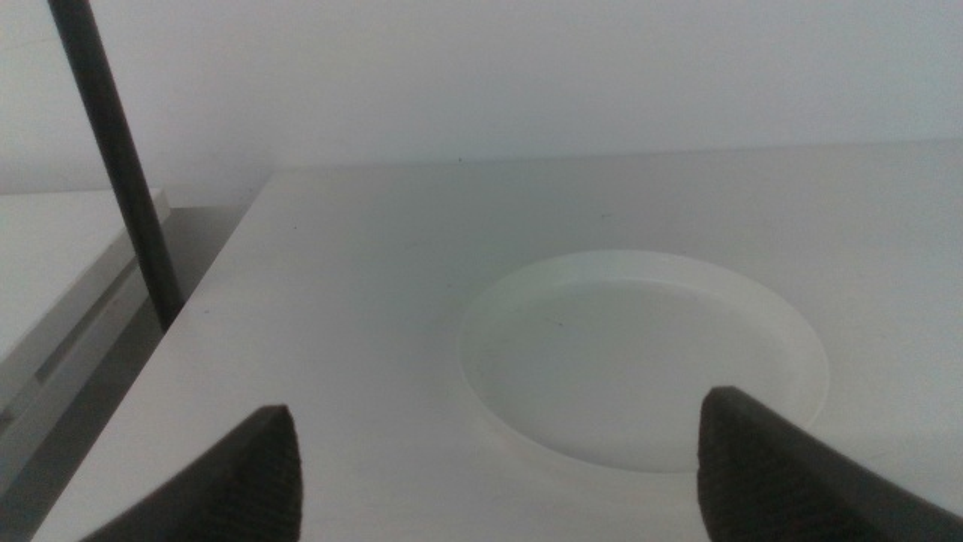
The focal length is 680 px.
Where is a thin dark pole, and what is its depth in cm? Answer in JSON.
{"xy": [112, 151], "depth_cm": 38.7}
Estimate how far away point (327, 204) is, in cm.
58.4
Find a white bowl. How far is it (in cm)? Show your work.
Pixel: (640, 354)
Endpoints: (461, 335), (826, 387)
Size in pixels = √((826 − 461)² + (387 − 335)²) = 369 px
Physical size ≈ 18.8 cm
Distance = focal length × physical size / size in pixels = 680 × 18.8 / 369 = 34.6 cm
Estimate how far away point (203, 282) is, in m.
0.479
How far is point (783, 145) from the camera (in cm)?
62.0
